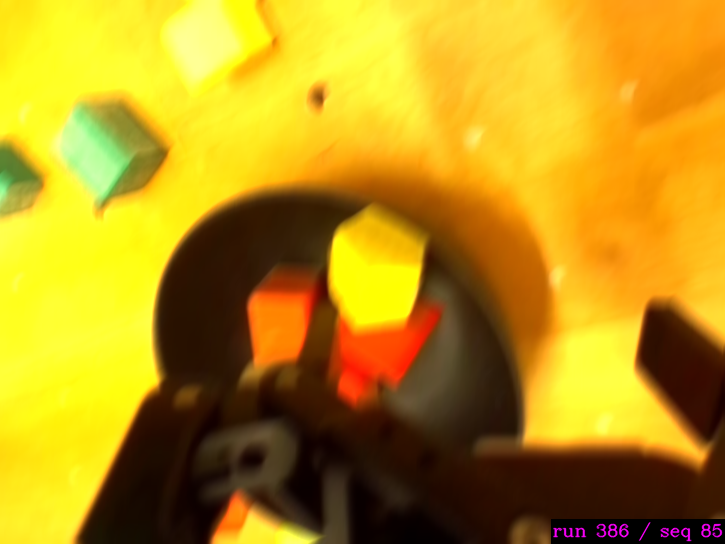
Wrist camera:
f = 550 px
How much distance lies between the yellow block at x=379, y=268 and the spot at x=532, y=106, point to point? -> 93 mm
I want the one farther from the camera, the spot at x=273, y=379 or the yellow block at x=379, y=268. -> the yellow block at x=379, y=268
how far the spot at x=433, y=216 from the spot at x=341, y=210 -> 43 mm
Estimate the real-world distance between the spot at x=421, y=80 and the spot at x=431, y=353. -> 131 mm
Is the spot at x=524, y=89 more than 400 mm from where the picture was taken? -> no
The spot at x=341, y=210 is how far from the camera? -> 258 mm
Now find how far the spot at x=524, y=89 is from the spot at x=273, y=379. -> 171 mm
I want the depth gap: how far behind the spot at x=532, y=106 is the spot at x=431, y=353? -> 53 mm
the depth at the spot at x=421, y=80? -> 240 mm
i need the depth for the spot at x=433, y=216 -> 259 mm
